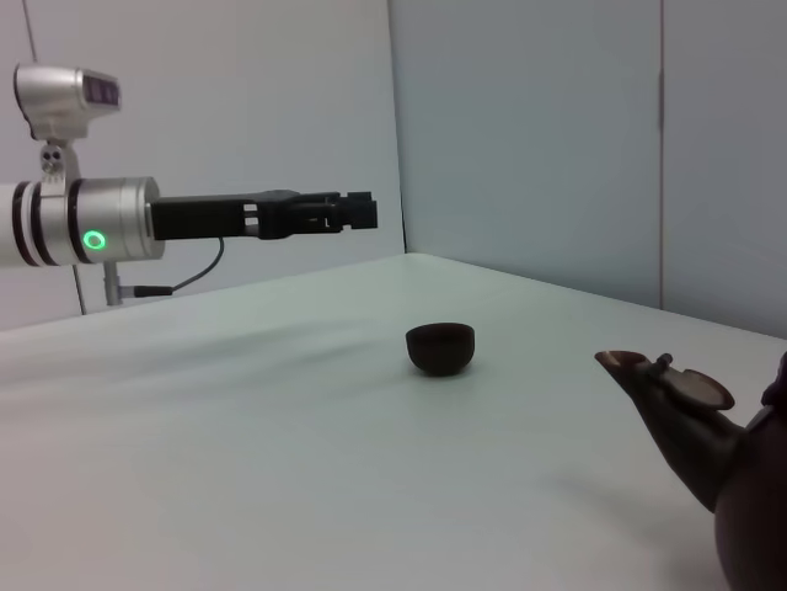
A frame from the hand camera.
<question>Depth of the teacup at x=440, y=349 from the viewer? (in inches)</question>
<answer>20.7 in</answer>
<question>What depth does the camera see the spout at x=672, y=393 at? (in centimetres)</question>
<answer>27.5 cm</answer>
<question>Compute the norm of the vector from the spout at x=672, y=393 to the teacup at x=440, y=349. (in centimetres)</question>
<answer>26.2 cm</answer>
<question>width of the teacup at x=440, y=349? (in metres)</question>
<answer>0.048 m</answer>
